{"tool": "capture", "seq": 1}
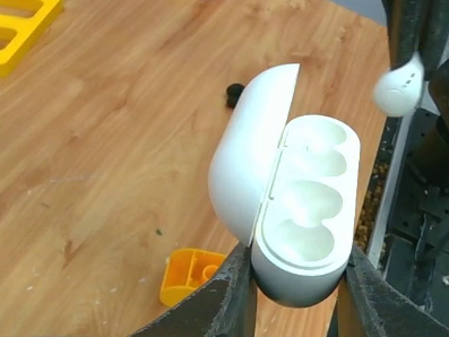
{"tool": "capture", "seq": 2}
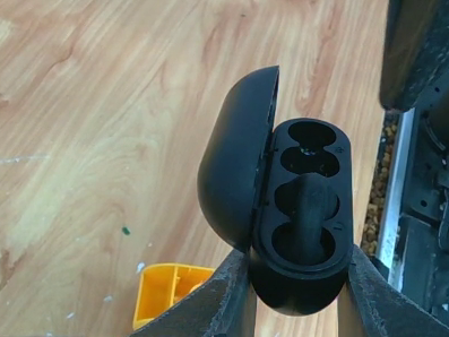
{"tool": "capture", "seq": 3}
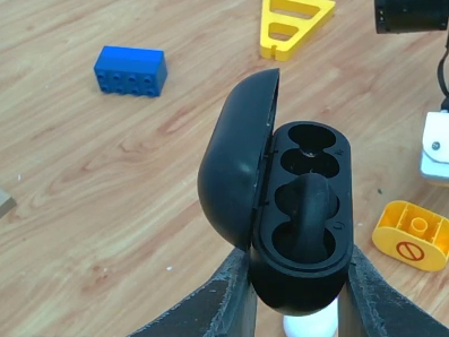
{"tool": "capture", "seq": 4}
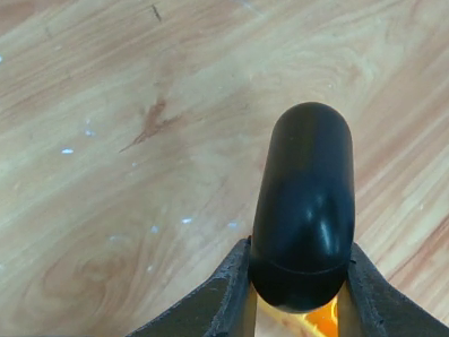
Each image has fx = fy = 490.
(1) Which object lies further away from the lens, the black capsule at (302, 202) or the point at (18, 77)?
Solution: the point at (18, 77)
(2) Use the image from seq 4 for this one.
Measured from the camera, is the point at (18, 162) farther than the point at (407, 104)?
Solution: no
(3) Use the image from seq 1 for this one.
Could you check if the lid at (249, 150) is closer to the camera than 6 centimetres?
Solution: no
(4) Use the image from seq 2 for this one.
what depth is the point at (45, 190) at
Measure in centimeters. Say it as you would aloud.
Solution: thirty-two centimetres
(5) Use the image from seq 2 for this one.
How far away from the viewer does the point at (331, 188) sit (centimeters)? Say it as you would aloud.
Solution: twelve centimetres
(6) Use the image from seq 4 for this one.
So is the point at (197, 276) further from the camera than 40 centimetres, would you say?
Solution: no
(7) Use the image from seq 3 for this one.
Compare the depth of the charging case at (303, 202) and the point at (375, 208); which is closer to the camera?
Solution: the charging case at (303, 202)
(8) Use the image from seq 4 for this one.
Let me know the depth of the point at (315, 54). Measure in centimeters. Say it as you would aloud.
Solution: twenty-five centimetres
